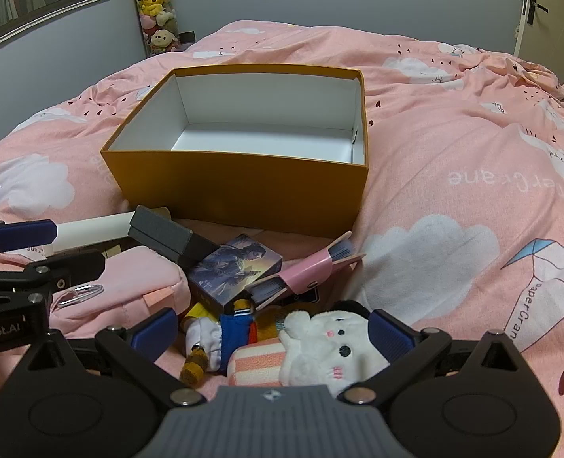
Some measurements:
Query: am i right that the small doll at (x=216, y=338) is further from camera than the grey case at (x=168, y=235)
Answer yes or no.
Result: no
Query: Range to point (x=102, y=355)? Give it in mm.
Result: approximately 69 mm
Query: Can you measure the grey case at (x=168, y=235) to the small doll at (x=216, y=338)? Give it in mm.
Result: approximately 104 mm
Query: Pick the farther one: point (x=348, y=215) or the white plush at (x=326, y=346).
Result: point (x=348, y=215)
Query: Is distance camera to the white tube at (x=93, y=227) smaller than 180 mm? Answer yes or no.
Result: no
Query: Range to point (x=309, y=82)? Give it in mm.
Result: approximately 398 mm
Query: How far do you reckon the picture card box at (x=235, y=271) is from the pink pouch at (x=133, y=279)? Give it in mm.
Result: approximately 103 mm
